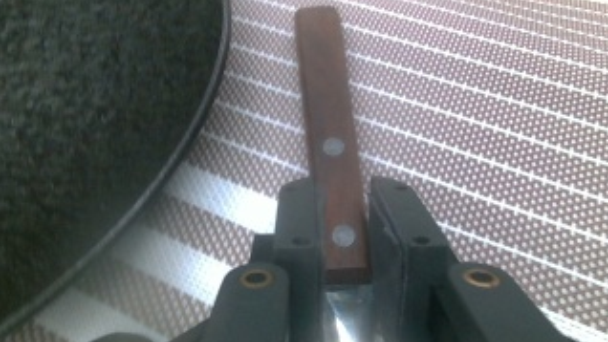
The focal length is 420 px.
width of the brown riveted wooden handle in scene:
1 cm
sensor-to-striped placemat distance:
13 cm
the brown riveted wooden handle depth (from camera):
12 cm
